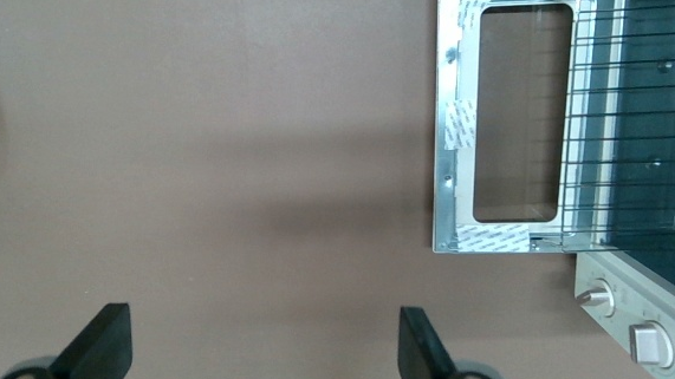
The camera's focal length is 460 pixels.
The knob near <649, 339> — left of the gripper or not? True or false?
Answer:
false
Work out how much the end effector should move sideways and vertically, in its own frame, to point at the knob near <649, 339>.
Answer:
right by 11.6in, then down by 5.1in
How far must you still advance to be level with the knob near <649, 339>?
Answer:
roughly 8.0in
